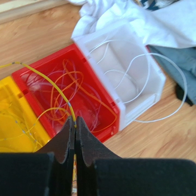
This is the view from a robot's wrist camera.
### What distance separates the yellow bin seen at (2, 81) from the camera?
Roughly 24.5cm.

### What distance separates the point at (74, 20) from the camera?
Roughly 39.4cm.

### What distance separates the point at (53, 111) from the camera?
Roughly 27.7cm.

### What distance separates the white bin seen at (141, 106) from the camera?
Roughly 36.6cm.

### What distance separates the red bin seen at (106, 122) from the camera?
Roughly 33.7cm.

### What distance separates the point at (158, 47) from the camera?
Roughly 44.1cm.

